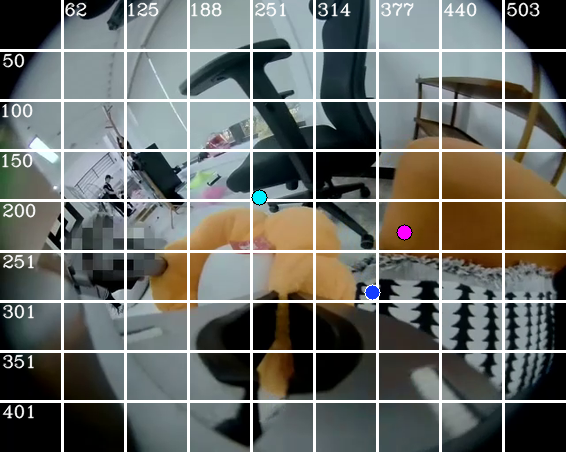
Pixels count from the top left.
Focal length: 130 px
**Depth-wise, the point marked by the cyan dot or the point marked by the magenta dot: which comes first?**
point marked by the magenta dot

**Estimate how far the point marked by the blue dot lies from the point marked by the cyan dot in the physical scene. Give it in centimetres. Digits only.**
109.5

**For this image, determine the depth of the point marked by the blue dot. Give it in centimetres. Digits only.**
18.3

